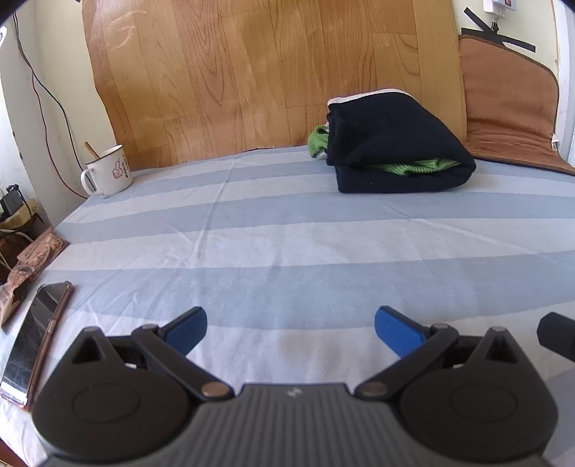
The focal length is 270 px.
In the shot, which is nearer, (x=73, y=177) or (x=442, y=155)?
(x=442, y=155)

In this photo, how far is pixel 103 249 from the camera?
11.35 inches

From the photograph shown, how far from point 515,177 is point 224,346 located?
1.520 ft

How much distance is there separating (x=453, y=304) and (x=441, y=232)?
0.290ft

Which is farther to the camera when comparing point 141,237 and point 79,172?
point 79,172

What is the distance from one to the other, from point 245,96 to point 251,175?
0.187 m

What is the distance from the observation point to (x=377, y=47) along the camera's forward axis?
36.5cm

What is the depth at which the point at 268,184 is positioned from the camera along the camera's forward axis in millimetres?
352

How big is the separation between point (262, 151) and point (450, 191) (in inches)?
13.27

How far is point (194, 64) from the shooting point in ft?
1.307

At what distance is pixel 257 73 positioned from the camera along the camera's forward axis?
0.415 meters

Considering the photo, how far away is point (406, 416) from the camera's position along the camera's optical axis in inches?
1.95

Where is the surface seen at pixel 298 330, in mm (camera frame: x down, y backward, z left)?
(54, -175, -4)

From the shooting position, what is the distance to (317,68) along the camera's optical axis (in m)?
0.404

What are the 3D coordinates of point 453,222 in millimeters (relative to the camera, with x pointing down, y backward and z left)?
(-28, -241, -165)

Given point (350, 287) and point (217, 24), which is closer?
point (350, 287)

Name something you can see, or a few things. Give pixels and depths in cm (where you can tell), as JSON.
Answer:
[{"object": "mug", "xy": [108, 171], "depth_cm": 41.2}, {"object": "phone", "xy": [34, 341]}, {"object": "wooden board", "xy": [252, 72], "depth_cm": 41.3}, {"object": "striped sheet", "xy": [288, 252], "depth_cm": 23.9}]

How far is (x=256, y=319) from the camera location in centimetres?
18.7
